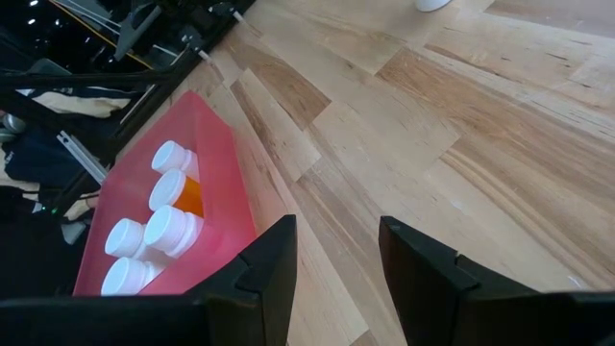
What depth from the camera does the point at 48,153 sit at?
4.324ft

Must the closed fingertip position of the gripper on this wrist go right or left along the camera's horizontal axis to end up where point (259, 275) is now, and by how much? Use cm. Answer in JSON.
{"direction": "left", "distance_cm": 2.2}

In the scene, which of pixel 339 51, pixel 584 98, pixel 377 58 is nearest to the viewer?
pixel 584 98

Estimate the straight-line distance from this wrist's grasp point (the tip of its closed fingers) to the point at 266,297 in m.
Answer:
0.05

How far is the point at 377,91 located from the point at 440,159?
102 millimetres

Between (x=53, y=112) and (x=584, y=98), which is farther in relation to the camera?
(x=53, y=112)

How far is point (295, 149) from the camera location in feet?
1.05

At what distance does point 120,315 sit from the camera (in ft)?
0.11

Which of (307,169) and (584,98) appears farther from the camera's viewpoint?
(307,169)

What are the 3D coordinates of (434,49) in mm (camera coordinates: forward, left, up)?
(270, -107, 108)

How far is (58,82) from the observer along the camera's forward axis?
1.978ft

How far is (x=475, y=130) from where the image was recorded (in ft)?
0.69

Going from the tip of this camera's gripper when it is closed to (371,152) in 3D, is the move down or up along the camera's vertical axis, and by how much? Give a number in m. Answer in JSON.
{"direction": "up", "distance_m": 0.035}

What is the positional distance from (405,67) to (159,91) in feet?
1.96

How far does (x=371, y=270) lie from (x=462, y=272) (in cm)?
14.9

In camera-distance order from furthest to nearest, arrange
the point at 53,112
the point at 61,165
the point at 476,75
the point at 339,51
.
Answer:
1. the point at 61,165
2. the point at 53,112
3. the point at 339,51
4. the point at 476,75

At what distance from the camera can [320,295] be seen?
22.0 centimetres

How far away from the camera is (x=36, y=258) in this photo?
743 mm

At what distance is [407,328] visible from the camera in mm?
81

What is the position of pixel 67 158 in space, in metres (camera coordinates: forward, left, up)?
(1.361, 1.087, 0.064)

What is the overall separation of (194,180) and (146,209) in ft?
0.56

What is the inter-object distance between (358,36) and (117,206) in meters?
0.38

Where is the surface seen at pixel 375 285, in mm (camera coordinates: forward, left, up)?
(199, -41, -73)

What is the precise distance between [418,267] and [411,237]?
0.01 metres

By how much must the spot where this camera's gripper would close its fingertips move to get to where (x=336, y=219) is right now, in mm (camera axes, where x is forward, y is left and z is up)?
(135, -9, -18)

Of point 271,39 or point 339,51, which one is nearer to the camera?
point 339,51

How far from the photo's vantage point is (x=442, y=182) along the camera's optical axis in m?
0.21
